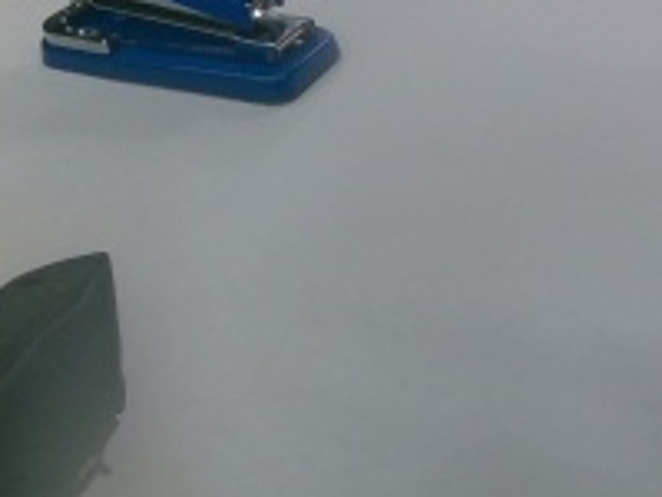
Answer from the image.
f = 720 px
the spot at pixel (445, 492) depth value (inches):
6.0
the spot at pixel (322, 226) depth value (inches):
8.8
the stapler at (177, 8) depth value (inches):
11.6
the spot at pixel (514, 359) depth value (inches):
6.9
